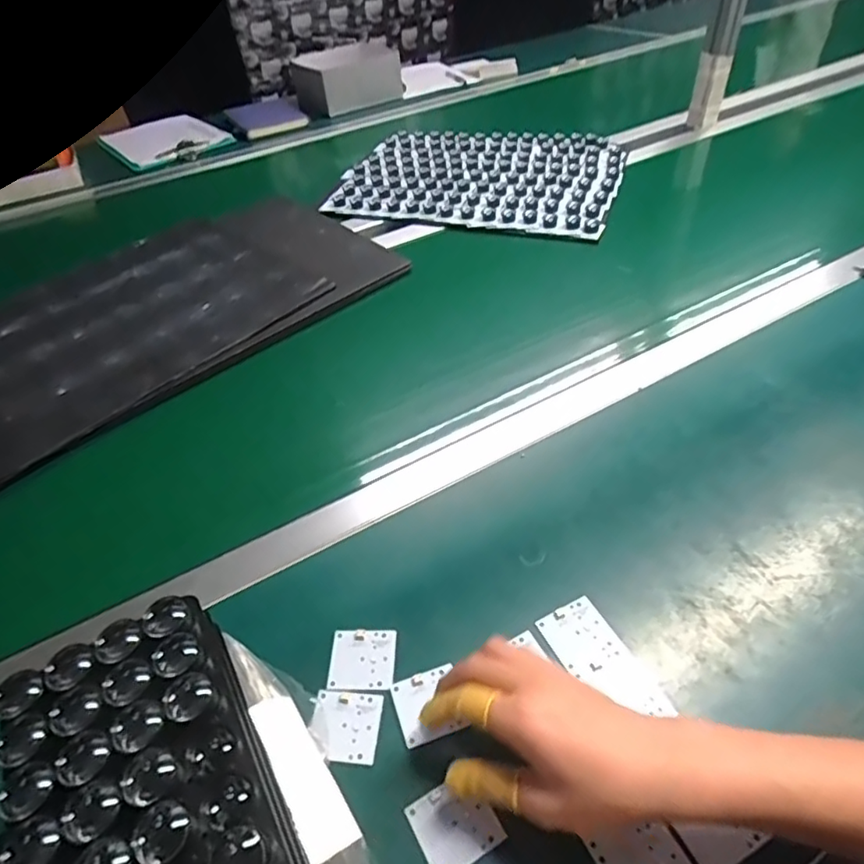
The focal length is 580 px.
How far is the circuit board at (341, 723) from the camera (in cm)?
39.8
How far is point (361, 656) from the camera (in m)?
0.43
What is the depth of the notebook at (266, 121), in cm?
134.0
